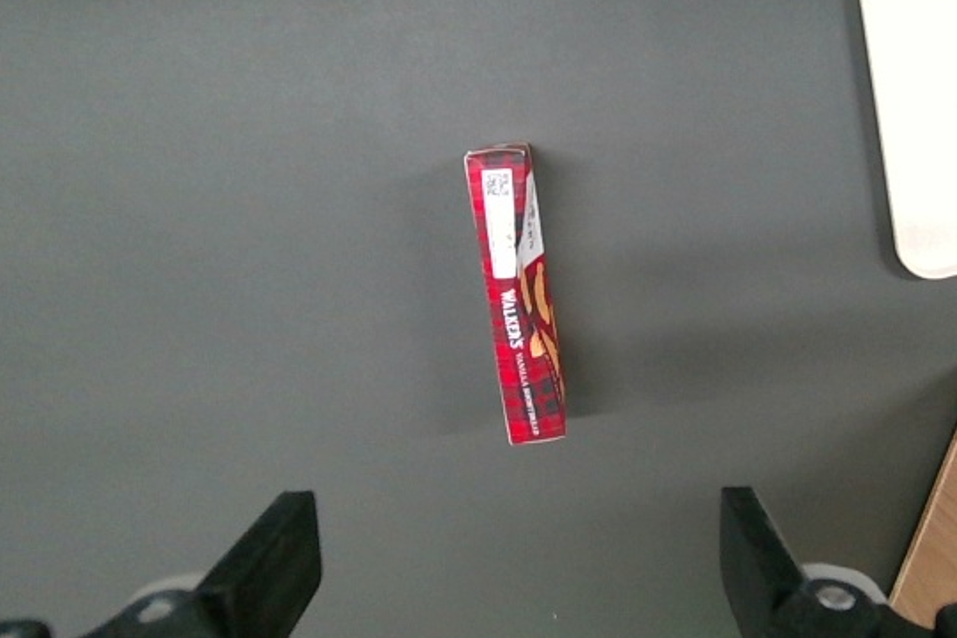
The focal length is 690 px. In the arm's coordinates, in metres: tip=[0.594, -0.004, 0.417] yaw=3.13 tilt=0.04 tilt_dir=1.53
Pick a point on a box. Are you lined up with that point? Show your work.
Box: pixel (498, 171)
Spot straight below the gripper: (547, 234)
Gap right in the image ≈ -0.030 m
Gap up in the image ≈ 0.059 m
Image right, in the arm's axes = (cos(yaw), sin(yaw)) = (cos(3.13), sin(3.13)) = (-1.000, 0.012)
Image up, in the arm's axes = (-sin(yaw), cos(yaw)) = (-0.012, -1.000)
Move = gap right × image right + gap up × image up = -0.030 × (-1.000, 0.012) + 0.059 × (-0.012, -1.000) = (0.029, -0.059) m
Target = tip + move = (0.594, -0.004) + (0.029, -0.059) = (0.623, -0.063) m
Distance to move = √(0.029² + (-0.059)²) = 0.066 m
Lined up (within 0.02 m)? 0.066 ≥ 0.02, so no
